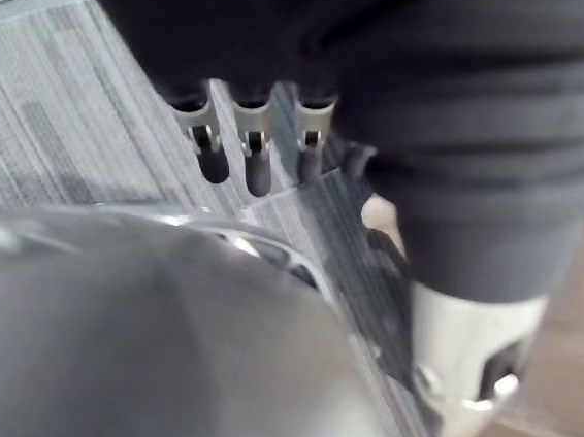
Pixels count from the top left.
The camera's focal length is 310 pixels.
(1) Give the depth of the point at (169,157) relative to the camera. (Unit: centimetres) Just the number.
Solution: 55.6
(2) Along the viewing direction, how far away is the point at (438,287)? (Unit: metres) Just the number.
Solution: 0.107
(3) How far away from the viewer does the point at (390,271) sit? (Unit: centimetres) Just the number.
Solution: 68.6
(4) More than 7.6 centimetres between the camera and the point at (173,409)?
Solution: yes
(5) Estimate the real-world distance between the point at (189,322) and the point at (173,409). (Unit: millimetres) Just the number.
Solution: 42
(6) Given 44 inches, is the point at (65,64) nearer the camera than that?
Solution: yes
